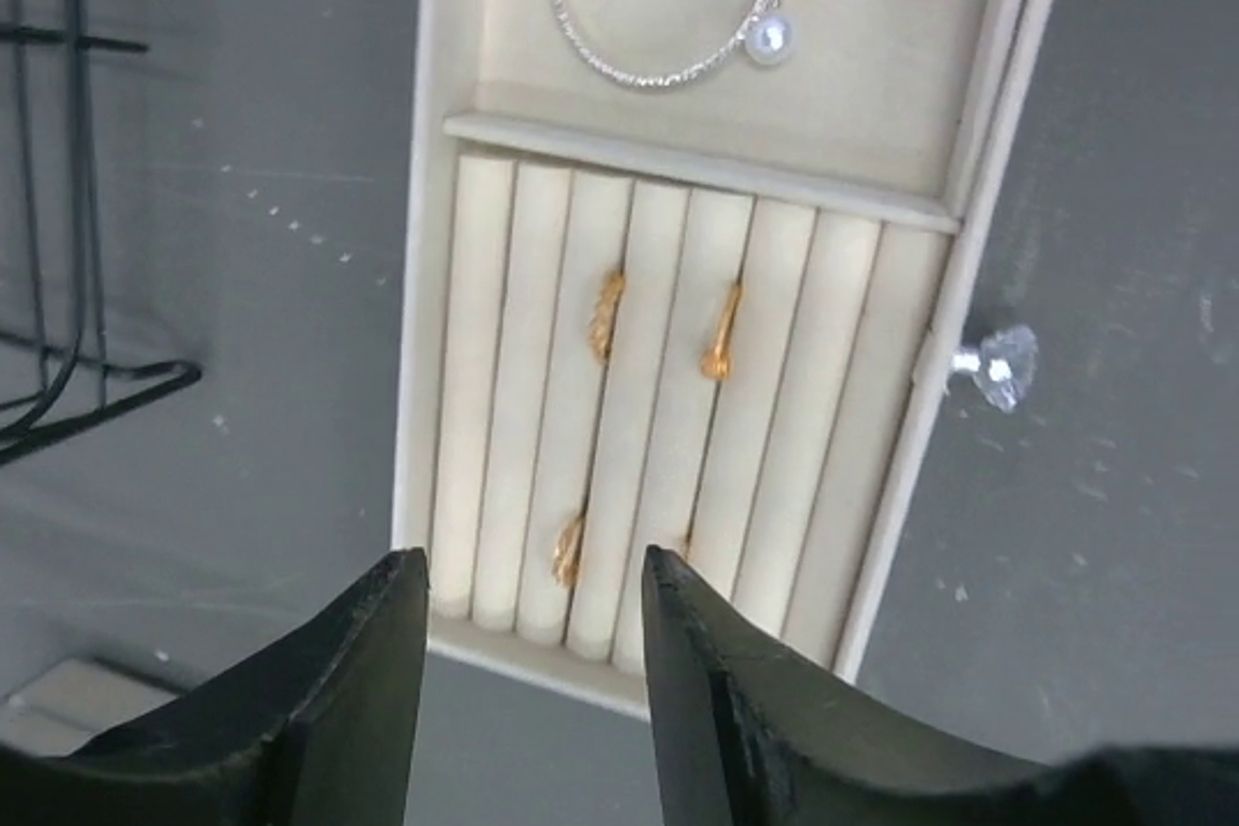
The estimated width of the small crystal knob located at (1002, 363) is 1.6cm.
The actual distance between the small crystal knob located at (1002, 363) and the cream-lined box located at (785, 218) is close to 6.4cm.
